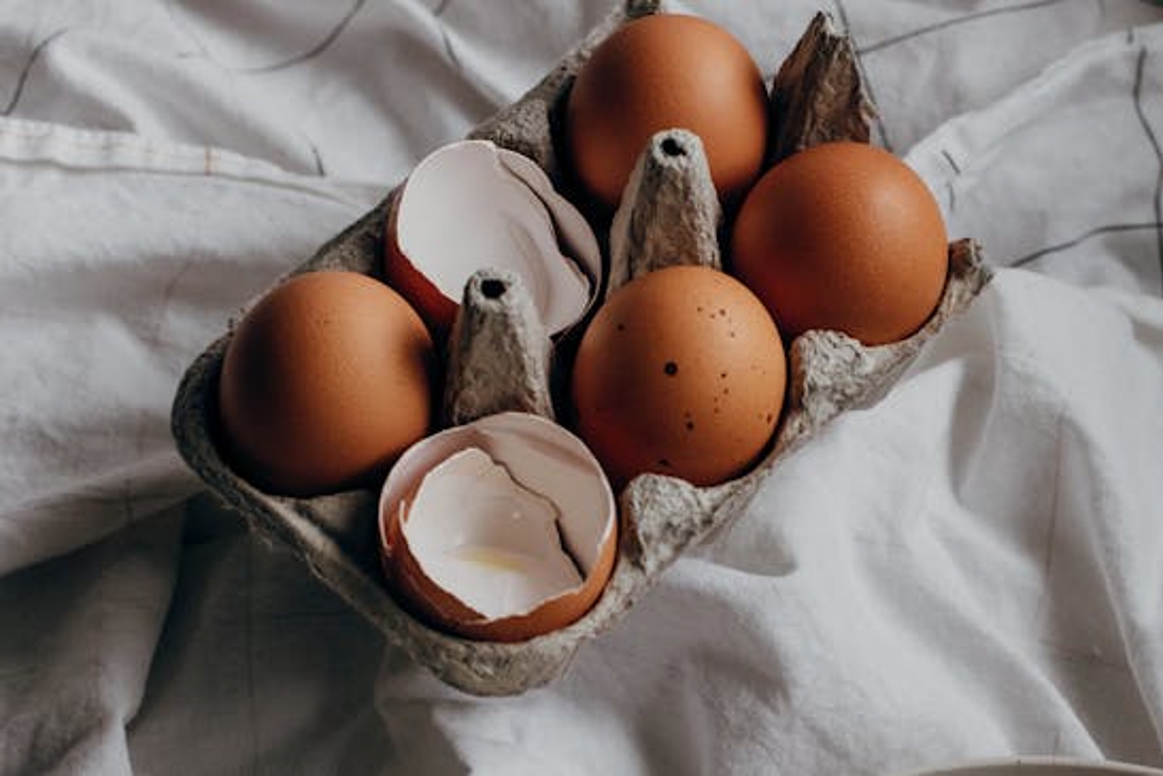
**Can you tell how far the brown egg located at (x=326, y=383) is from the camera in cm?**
43.8 cm.

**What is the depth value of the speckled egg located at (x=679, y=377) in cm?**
44.2 cm.

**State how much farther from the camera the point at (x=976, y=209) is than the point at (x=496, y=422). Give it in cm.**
14.0 cm.

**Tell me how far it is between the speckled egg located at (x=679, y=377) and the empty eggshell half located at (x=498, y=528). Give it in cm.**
4.7 cm.

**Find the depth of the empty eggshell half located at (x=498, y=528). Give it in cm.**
45.0 cm.

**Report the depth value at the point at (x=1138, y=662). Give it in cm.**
50.2 cm.

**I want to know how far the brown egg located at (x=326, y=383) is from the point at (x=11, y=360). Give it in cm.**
11.1 cm.

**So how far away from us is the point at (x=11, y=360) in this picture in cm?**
51.1 cm.

